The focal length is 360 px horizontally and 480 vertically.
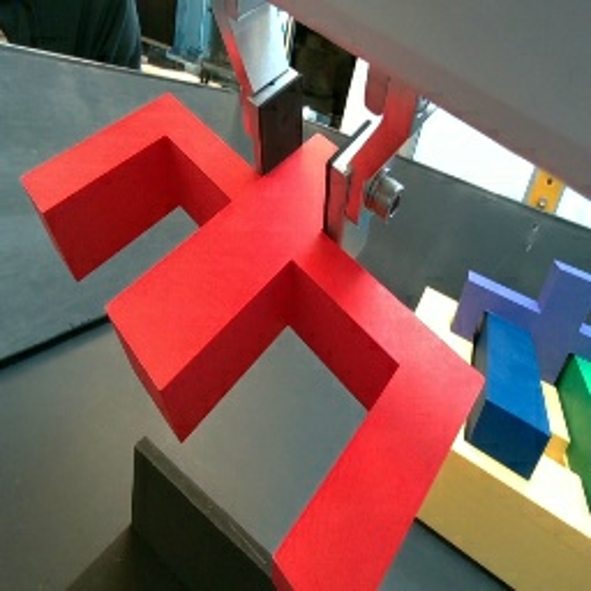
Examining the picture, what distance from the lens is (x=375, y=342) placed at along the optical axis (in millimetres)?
110

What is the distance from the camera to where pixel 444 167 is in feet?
1.896

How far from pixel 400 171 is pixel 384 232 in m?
0.068

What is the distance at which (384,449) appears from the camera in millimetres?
93

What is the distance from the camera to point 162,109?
0.159 meters

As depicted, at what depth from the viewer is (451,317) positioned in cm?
38.5

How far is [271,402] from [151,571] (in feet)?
0.461

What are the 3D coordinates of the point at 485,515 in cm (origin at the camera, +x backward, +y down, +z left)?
(-22.2, 10.3, -12.3)

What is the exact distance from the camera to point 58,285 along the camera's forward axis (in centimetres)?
29.3

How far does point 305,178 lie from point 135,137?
7.3 centimetres

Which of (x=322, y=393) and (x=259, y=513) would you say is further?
(x=322, y=393)

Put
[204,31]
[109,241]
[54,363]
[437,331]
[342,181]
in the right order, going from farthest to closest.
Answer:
[204,31] → [437,331] → [54,363] → [109,241] → [342,181]

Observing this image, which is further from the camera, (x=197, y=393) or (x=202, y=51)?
(x=202, y=51)

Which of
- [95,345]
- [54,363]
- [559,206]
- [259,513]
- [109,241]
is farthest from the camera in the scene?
[559,206]

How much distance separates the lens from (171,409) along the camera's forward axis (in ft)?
0.346

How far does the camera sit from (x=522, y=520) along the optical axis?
21.2 cm

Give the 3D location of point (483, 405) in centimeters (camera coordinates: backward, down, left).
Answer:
(-22.4, 5.2, -12.2)

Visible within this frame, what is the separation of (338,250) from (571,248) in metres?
0.453

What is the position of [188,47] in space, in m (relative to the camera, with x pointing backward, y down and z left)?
(-2.875, -1.494, 0.811)

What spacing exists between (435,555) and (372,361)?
0.177m

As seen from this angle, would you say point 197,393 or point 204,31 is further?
point 204,31

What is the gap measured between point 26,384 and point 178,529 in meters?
0.160

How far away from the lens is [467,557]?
0.236m
